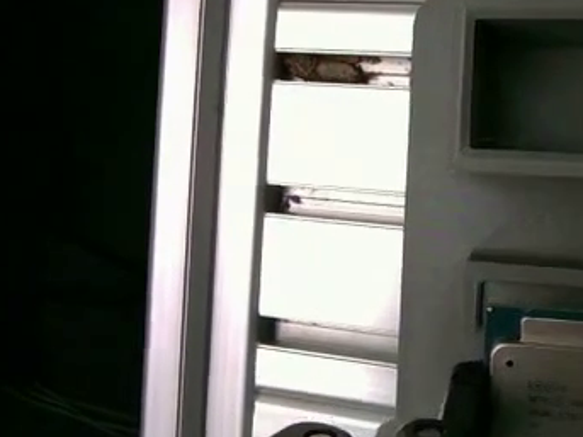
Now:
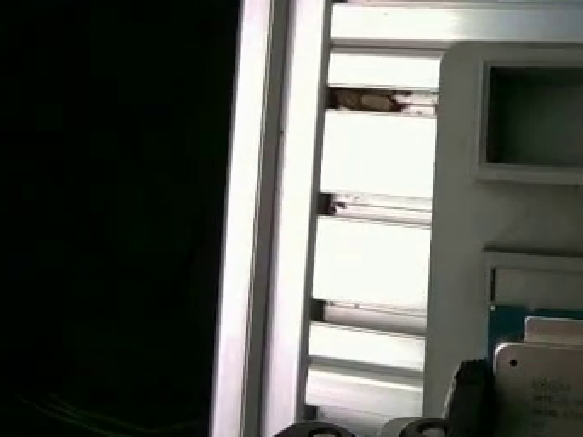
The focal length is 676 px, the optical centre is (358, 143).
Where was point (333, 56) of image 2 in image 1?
[282, 14]
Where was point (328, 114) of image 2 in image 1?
[277, 86]
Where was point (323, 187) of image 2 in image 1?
[271, 178]
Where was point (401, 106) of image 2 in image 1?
[368, 76]
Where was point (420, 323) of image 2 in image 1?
[391, 347]
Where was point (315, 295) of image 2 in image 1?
[262, 311]
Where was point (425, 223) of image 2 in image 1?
[397, 222]
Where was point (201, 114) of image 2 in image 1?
hidden
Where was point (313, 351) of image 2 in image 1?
[261, 380]
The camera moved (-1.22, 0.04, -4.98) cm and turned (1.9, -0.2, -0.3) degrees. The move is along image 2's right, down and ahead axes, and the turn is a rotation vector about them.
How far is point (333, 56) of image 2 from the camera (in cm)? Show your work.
Same point in image 1: (282, 14)
Lens distortion: small
With the camera's turn undone = (282, 14) rotated by (-1.9, 0.2, 0.3) degrees = (285, 37)
Disparity in x = 285 - 333 = -48 px
Pixels from centre = 285 - 358 = -73 px
Depth = (focal length * move right - pixels from centre * move ahead) / disparity = (676 * (-1.22) - (-73) * (-4.98)) / (-48) = (-824.72 - 363.54) / (-48) = -1188.26 / (-48) = 24.8 cm
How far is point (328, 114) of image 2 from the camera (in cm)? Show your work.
Same point in image 1: (277, 86)
Lens distortion: small
With the camera's turn undone = (277, 86) rotated by (-1.9, 0.2, 0.3) degrees = (280, 108)
Disparity in x = 280 - 328 = -48 px
Pixels from centre = 280 - 358 = -78 px
Depth = (focal length * move right - pixels from centre * move ahead) / disparity = (676 * (-1.22) - (-78) * (-4.98)) / (-48) = (-824.72 - 388.44) / (-48) = -1213.16 / (-48) = 25.3 cm
